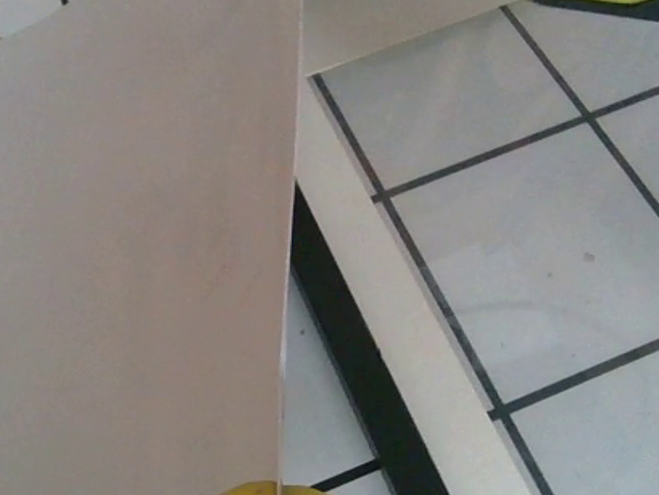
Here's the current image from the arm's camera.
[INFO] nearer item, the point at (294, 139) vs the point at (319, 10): point at (294, 139)
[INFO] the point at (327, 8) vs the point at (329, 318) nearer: point at (329, 318)
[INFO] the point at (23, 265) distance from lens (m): 0.257
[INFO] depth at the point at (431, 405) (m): 0.235
